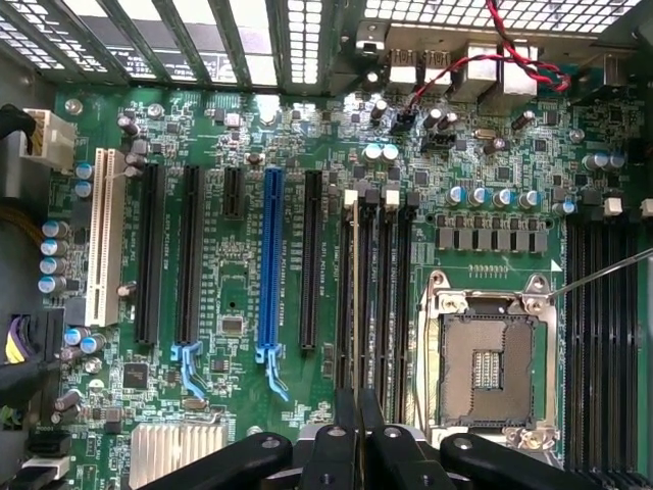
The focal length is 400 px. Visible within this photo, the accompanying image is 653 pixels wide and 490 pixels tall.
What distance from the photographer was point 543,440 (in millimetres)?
211

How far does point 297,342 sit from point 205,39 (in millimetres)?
148

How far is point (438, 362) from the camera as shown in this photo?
0.213m

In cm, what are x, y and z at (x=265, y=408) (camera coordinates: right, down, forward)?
(-3.1, 8.2, 20.7)

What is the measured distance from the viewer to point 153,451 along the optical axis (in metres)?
0.198

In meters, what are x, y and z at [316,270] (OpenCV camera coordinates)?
(-0.005, 0.011, 0.209)

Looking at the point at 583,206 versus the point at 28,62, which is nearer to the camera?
the point at 28,62

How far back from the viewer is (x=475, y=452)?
98mm

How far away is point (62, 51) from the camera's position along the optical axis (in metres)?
0.179

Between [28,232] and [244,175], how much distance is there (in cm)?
10.9

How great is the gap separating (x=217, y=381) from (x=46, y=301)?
9.6 centimetres

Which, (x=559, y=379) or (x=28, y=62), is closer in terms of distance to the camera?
(x=28, y=62)

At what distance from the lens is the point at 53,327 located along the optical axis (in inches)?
7.64

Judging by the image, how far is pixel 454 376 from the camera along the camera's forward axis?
21.2 centimetres

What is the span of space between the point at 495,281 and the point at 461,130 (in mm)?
85

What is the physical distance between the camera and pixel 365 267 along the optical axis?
21.2 cm
